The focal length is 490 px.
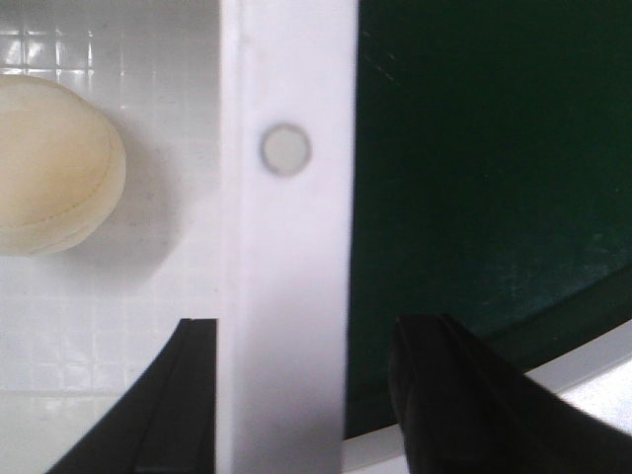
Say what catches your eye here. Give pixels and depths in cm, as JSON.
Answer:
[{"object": "pale yellow ball", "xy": [53, 168], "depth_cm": 21.1}]

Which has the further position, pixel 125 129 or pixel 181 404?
pixel 125 129

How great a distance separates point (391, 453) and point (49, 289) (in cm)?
20.5

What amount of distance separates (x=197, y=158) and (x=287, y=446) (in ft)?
0.740

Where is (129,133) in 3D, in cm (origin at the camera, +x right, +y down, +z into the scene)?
(-10.3, -4.9, 27.4)

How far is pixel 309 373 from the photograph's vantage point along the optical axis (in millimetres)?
72

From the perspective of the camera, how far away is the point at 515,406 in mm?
75

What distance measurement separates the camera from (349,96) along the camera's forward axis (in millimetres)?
63

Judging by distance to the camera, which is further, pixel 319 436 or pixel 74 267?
pixel 74 267

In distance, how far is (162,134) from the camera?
274 mm

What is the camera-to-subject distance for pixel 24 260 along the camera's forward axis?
10.90 inches

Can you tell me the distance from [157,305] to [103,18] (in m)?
0.161

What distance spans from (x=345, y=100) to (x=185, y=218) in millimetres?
231

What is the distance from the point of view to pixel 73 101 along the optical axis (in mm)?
229

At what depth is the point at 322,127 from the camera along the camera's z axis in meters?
0.060

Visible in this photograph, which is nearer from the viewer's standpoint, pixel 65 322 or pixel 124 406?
pixel 124 406

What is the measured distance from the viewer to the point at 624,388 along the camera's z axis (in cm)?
27.7

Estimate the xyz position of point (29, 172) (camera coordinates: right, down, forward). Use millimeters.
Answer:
(-119, -21, 207)
